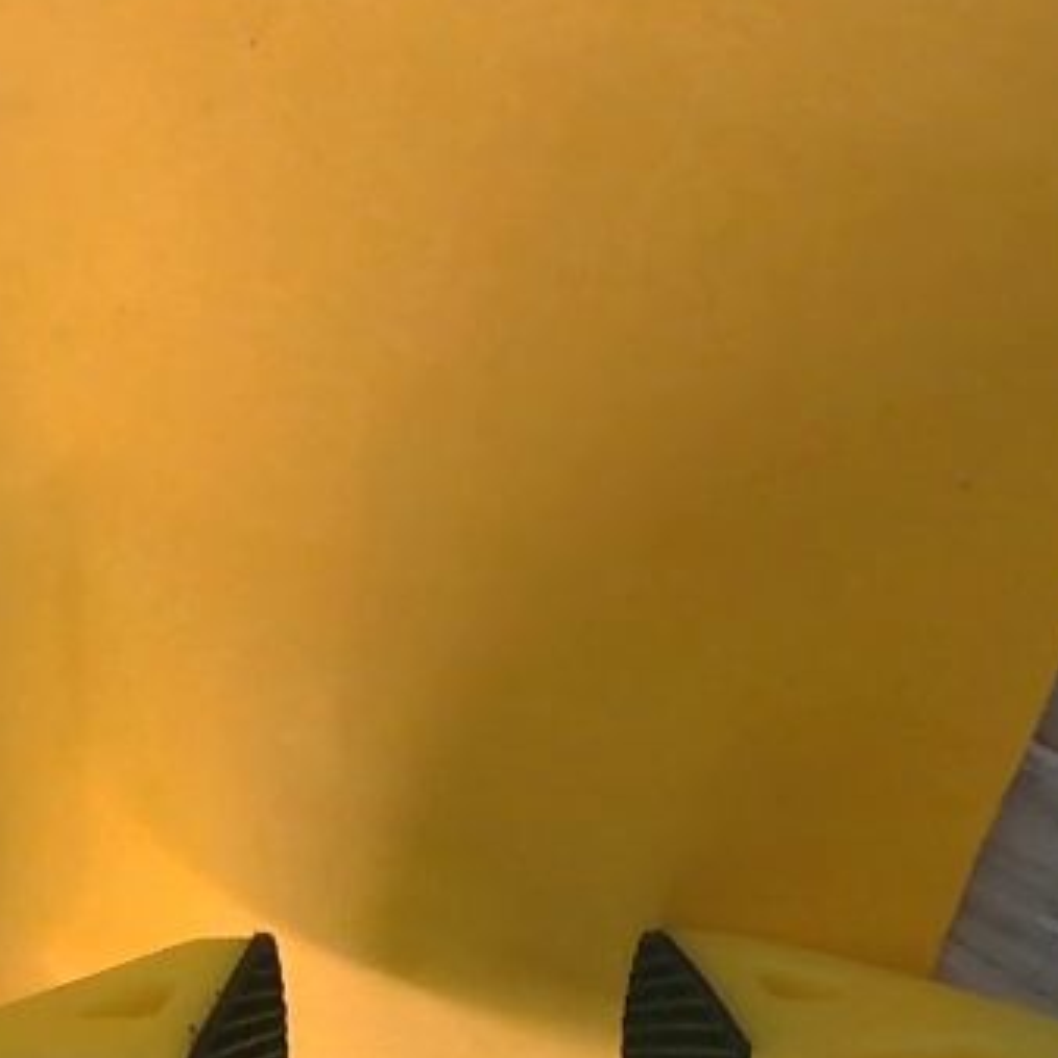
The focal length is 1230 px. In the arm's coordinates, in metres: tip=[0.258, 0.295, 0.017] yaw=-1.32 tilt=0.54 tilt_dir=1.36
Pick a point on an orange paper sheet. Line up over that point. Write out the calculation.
Orange paper sheet: pixel (558, 261)
Where the gripper would land: (498, 950)
Error right in the picture ≈ 0.006 m
Error up in the picture ≈ 0.054 m
Picture right, in the arm's axes = (cos(yaw), sin(yaw)) = (cos(-1.32), sin(-1.32)) = (0.248, -0.969)
Picture up, in the arm's axes = (-sin(yaw), cos(yaw)) = (0.969, 0.248)
Move = error right · picture right + error up · picture up = 0.006 · (0.248, -0.969) + 0.054 · (0.969, 0.248) = (0.054, 0.008) m
Goal = tip + move = (0.258, 0.295) + (0.054, 0.008) = (0.312, 0.303) m
Length of the move = √(0.054² + 0.008²) = 0.055 m
Lined up before the move (within 0.02 m)? 0.055 ≥ 0.02, so no
